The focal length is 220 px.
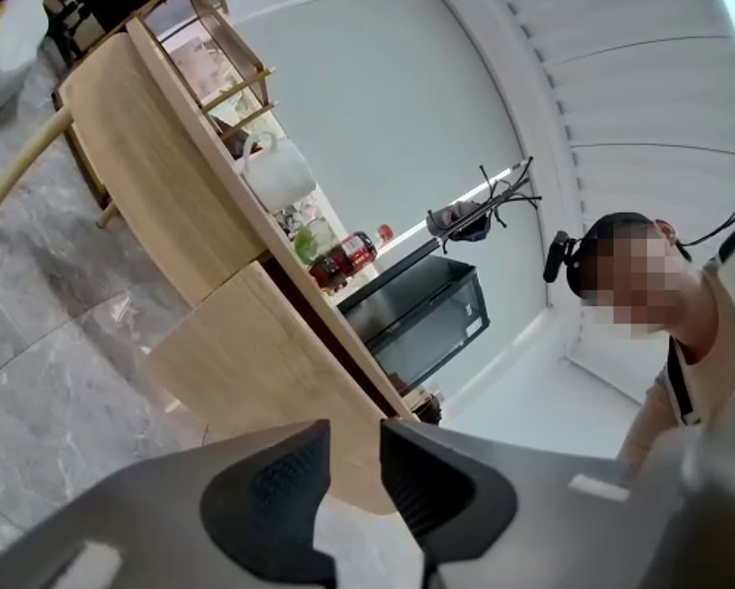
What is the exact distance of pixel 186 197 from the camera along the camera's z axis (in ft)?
0.597

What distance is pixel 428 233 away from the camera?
1528 mm

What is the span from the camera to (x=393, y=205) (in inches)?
54.48

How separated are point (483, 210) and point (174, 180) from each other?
1.159 m

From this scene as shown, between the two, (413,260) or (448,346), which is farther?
(448,346)

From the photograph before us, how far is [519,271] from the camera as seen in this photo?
201.5 cm

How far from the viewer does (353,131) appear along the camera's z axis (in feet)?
3.852

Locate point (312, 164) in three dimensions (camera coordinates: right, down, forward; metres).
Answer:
(-0.303, -0.739, 1.154)

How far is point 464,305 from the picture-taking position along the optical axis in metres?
0.993

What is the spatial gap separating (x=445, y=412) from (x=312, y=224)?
86.81 inches

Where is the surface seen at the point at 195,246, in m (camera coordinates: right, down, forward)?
(-0.184, -0.055, 0.201)

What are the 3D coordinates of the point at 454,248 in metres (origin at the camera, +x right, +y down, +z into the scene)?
(0.666, -0.361, 1.638)

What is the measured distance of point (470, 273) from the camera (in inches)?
37.23

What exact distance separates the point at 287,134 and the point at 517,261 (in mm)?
2186

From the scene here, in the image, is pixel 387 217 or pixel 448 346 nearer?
pixel 448 346

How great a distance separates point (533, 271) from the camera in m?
2.126

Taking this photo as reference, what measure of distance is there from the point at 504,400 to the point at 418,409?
1296 mm

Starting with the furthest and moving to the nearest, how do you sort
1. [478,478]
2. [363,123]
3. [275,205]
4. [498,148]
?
[498,148] > [363,123] > [275,205] > [478,478]

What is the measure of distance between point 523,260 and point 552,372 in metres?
1.869

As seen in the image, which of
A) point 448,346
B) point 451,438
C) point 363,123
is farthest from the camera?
point 363,123

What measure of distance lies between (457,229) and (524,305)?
75.29 inches

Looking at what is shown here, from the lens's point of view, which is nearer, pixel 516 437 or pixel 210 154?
pixel 210 154

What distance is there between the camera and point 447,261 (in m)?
1.094
